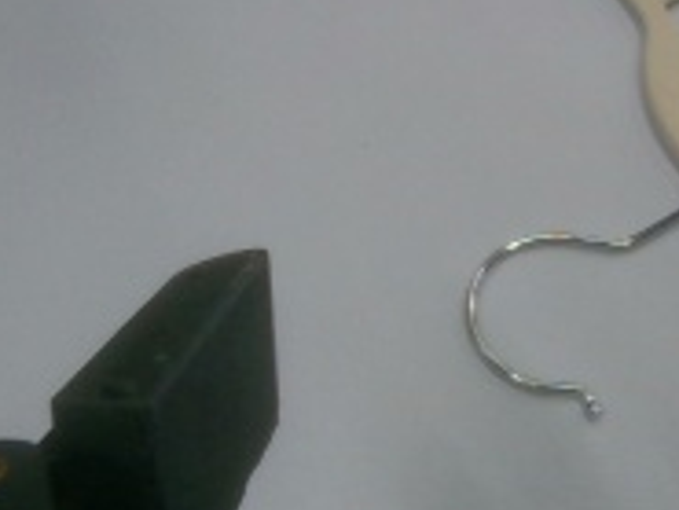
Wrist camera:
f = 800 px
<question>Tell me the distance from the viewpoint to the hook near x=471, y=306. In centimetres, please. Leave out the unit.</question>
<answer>20.1</answer>
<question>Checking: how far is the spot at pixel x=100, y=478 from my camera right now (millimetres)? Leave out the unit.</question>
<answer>71</answer>
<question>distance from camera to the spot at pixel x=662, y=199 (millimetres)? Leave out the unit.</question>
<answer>213</answer>
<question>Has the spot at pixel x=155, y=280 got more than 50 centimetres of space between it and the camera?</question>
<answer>No.</answer>
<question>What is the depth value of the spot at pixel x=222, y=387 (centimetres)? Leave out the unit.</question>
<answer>8.5</answer>
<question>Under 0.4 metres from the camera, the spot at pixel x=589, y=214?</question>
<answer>Yes.</answer>
